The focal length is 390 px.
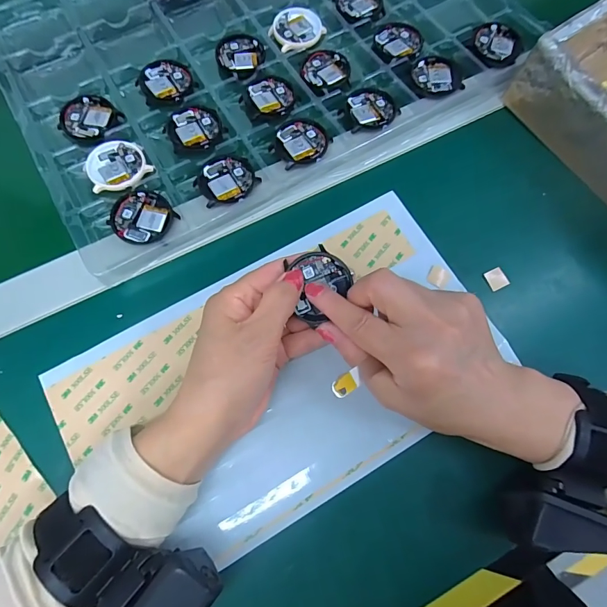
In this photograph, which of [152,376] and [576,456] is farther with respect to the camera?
[152,376]

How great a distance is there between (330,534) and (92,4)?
20.20 inches

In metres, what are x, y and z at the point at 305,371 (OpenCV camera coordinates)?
(0.002, 0.048, 0.274)

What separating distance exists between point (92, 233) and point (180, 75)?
0.545 ft

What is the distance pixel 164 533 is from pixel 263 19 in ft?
1.380

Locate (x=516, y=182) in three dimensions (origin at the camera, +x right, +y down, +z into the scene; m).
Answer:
(0.179, -0.102, 0.328)

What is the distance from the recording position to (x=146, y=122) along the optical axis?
326 mm

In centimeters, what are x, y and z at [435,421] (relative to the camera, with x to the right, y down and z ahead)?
(7.2, 6.4, 21.4)

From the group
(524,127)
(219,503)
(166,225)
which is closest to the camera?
(219,503)

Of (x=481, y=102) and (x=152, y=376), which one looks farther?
(x=481, y=102)

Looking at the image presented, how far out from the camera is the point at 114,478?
0.674ft

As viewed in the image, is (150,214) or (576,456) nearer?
(576,456)

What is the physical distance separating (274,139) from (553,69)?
216 mm

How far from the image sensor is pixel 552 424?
21.7cm

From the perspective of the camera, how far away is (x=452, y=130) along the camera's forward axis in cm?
34.1

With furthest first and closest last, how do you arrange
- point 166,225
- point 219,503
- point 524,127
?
point 524,127
point 166,225
point 219,503

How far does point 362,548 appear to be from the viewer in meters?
0.250

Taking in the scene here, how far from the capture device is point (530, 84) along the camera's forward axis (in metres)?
0.312

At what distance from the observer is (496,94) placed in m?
0.347

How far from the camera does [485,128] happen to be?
0.341 metres

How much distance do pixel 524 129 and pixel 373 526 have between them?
34.2 cm

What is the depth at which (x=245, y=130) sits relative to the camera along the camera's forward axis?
0.319m

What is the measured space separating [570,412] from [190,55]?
1.313 ft
